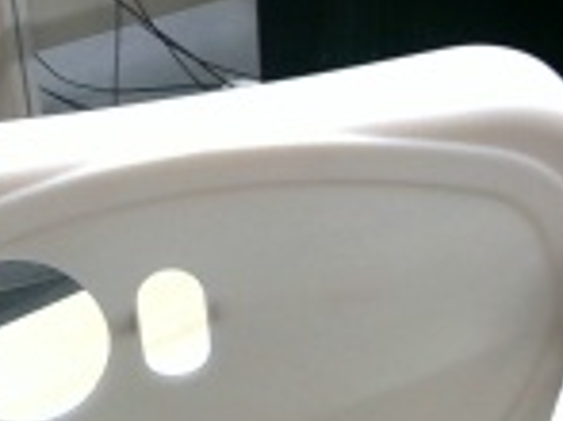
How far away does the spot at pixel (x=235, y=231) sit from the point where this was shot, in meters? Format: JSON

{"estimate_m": 0.081}

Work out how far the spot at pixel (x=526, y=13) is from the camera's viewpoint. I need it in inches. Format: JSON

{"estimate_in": 52.3}

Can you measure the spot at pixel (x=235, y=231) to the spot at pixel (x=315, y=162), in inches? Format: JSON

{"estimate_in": 0.4}

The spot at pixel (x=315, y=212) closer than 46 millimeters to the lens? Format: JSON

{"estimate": false}

